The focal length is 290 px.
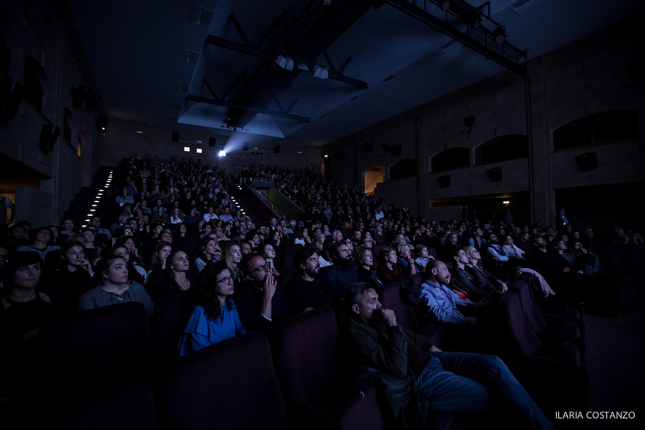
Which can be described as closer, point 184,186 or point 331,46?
point 331,46

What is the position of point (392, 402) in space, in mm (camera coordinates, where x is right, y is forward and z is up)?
(361, 1496, -973)

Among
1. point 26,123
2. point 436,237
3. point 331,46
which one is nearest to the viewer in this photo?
point 26,123

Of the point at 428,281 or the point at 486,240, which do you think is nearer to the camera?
the point at 428,281

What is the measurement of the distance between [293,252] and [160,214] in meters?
4.19

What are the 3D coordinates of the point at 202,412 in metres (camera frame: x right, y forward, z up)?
(-0.46, 1.10, -0.75)

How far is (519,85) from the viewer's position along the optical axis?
9984 mm

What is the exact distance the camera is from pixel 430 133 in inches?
509

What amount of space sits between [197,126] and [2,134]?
41.5ft

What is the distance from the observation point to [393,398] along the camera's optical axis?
4.93 ft

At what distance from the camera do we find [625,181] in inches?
310

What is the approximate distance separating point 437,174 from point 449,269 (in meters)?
9.53

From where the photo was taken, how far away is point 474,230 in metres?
8.55

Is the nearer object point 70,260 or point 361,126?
point 70,260

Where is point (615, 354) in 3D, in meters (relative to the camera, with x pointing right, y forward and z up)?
(2.85, 2.81, -1.36)

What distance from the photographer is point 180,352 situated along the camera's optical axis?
67.0 inches

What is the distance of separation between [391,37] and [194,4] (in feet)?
17.3

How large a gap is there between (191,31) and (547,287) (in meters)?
8.64

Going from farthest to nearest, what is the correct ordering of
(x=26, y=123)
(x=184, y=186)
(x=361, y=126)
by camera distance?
(x=361, y=126), (x=184, y=186), (x=26, y=123)

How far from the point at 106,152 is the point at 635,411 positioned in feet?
63.1

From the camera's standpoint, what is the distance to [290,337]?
145 centimetres

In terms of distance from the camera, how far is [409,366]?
1769 millimetres

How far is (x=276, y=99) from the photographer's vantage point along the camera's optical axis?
13.0 m
